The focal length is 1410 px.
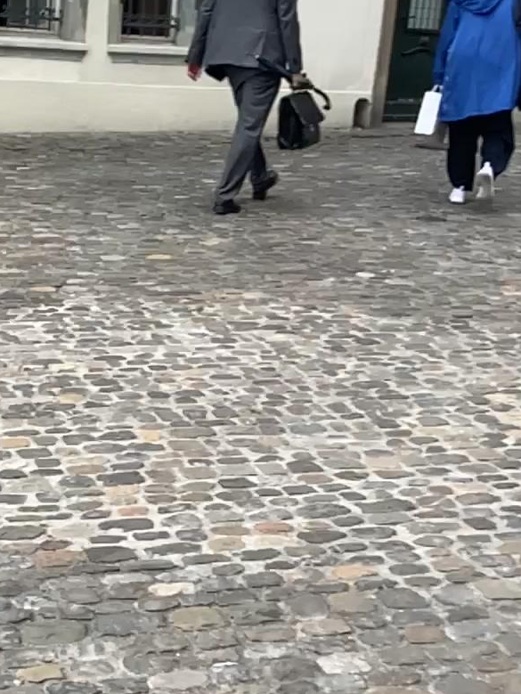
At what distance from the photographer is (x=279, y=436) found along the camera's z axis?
426cm

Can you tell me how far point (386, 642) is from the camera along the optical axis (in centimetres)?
295

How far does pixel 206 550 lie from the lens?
11.1 feet

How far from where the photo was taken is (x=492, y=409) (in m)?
4.64
